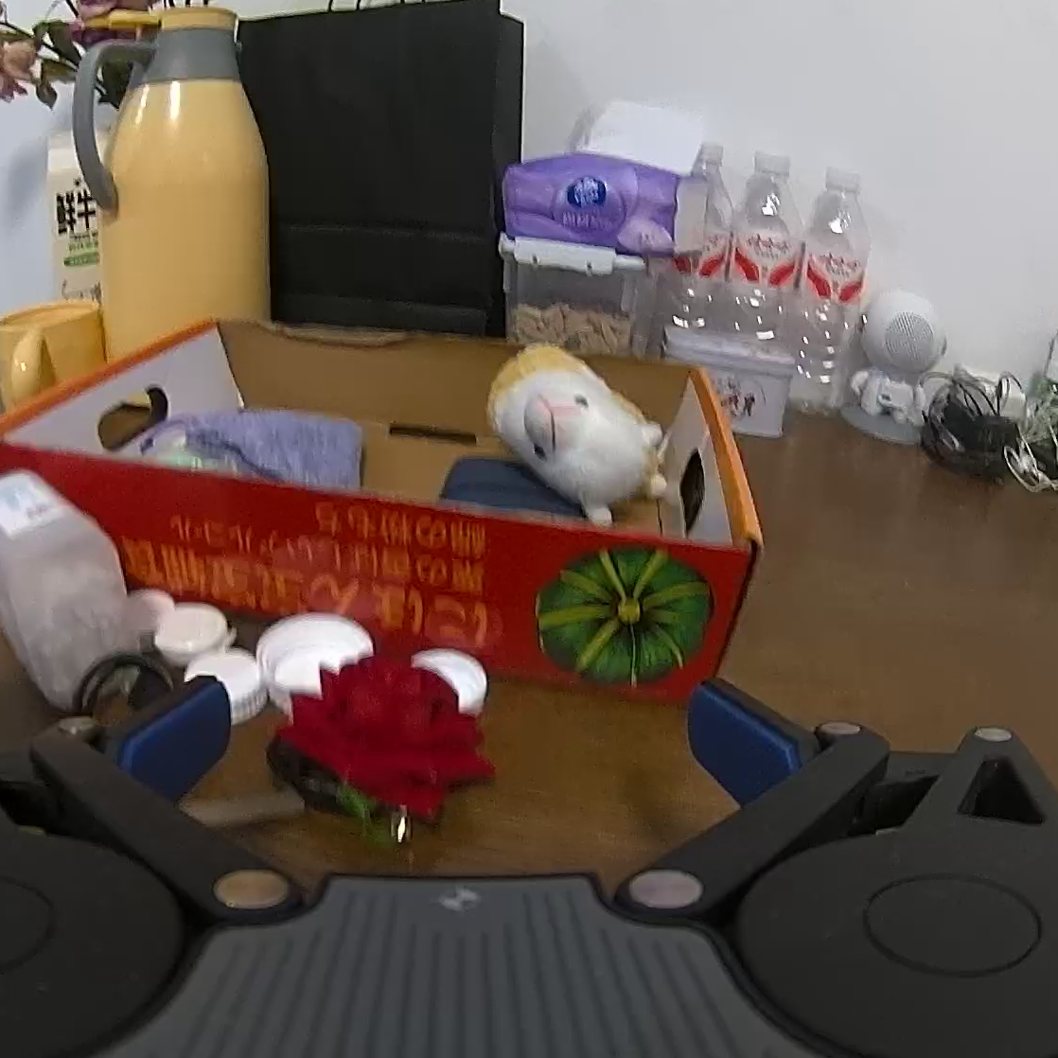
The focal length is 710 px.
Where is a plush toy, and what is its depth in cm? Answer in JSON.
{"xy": [583, 437], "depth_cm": 28.9}
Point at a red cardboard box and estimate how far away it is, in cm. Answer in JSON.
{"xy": [630, 608], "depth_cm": 22.8}
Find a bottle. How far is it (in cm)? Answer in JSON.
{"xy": [825, 305], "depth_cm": 52.9}
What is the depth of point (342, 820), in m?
0.20
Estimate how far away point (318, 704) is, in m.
0.20
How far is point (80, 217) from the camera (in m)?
0.54
